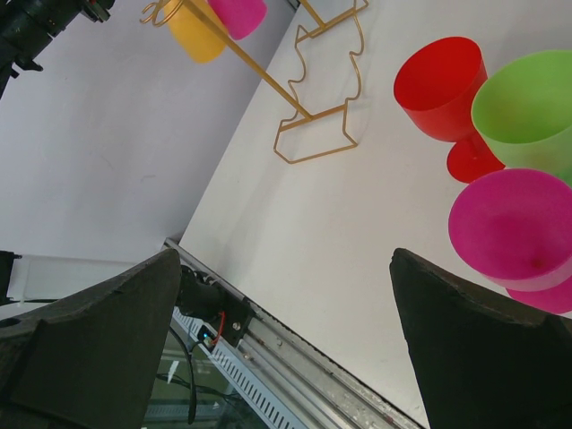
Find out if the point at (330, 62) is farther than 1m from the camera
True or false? False.
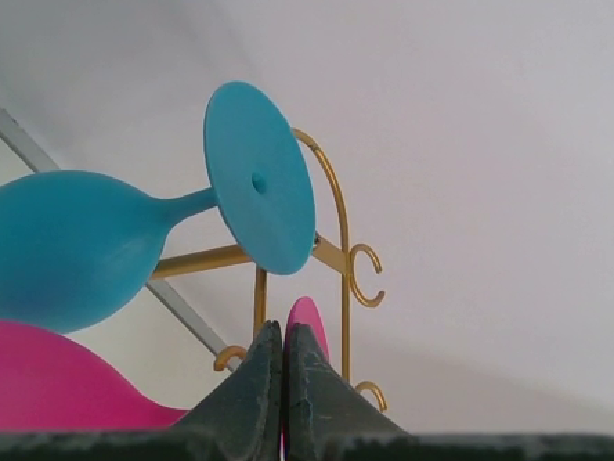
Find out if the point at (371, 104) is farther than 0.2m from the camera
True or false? True.
